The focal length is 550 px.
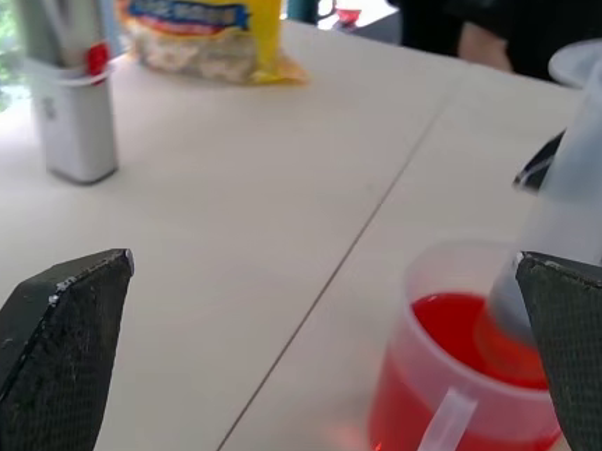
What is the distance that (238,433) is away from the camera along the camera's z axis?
292 mm

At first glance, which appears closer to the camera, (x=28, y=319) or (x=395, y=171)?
(x=28, y=319)

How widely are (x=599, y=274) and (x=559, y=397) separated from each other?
0.068 feet

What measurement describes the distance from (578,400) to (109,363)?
0.237ft

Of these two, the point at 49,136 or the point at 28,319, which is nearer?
the point at 28,319

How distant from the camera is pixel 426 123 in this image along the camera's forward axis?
59.3 cm

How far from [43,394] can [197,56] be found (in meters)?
0.564

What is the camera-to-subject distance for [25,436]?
6.0 cm

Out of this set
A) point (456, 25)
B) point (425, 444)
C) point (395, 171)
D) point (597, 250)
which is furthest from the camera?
point (456, 25)

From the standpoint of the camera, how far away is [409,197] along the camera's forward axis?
48.0 centimetres

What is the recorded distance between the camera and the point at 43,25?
0.373 metres

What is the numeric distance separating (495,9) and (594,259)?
2.735 feet

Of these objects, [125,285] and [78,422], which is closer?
[78,422]

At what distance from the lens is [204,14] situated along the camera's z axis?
551 mm

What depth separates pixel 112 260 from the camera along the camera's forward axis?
3.55 inches

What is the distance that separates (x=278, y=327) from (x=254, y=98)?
1.053 feet

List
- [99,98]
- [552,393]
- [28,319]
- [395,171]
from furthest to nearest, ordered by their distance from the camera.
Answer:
[395,171]
[99,98]
[552,393]
[28,319]

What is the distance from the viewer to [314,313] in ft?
1.198

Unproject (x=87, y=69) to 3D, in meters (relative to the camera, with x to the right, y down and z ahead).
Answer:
(-0.155, -0.114, 0.392)

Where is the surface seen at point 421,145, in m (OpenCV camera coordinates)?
(0.119, -0.079, 0.553)

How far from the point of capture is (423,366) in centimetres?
22.2

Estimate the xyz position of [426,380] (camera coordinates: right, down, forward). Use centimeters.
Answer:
(5.0, 6.3, 22.3)

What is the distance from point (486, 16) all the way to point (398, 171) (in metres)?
0.527
